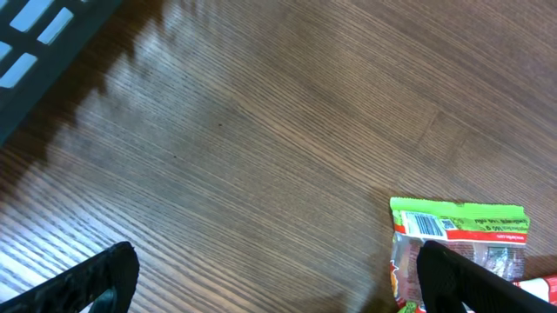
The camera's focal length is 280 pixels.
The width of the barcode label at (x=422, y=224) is 0.021 meters.
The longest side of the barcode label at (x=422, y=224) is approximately 0.034 meters.
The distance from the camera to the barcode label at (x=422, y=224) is 0.254 meters.
